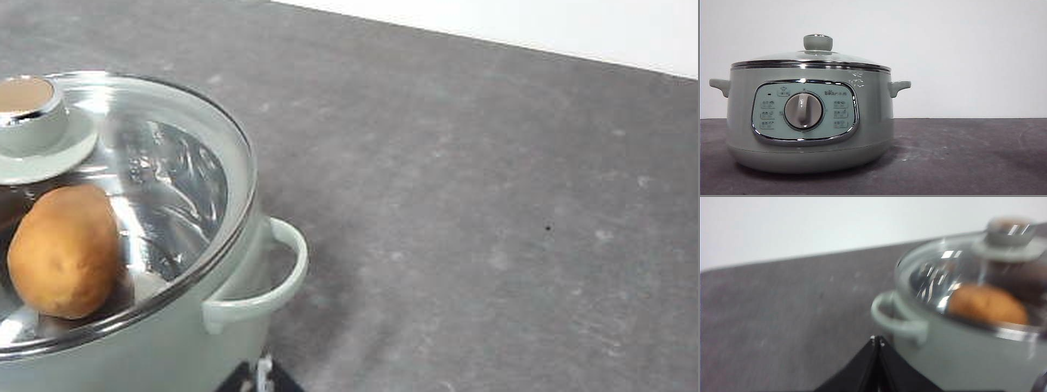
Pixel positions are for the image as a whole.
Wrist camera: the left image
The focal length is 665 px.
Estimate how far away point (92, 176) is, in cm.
44.4
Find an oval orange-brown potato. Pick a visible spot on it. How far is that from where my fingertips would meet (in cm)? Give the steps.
Where the fingertips would meet: pixel (258, 377), depth ≈ 13.4 cm
Oval orange-brown potato: pixel (66, 249), depth ≈ 38.6 cm
Ahead = object depth - fingertip depth = 38.6 - 13.4 = 25.2 cm
Right of the fingertips ≈ -11.1 cm
Down from the fingertips ≈ -2.6 cm
Total distance = sqrt(ahead^2 + right^2 + down^2) = sqrt(25.2^2 + (-11.1)^2 + (-2.6)^2) = 27.7 cm
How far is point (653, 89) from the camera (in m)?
0.659
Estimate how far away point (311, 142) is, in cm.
62.9
